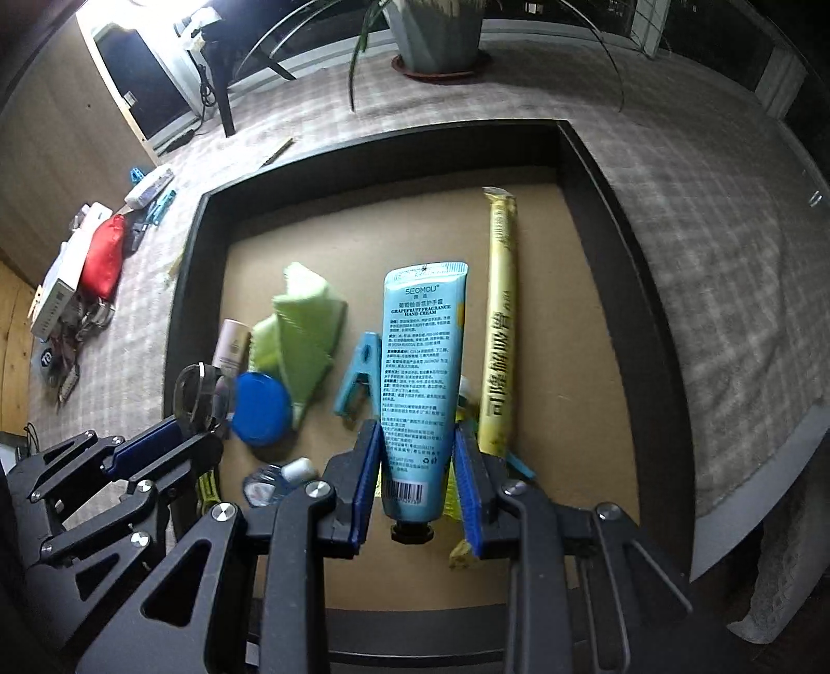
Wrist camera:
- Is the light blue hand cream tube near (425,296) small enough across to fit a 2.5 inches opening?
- Yes
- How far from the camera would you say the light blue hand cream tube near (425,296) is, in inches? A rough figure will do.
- Somewhere near 5 inches.
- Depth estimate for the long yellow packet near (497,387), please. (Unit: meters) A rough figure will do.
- It's about 0.17 meters away.
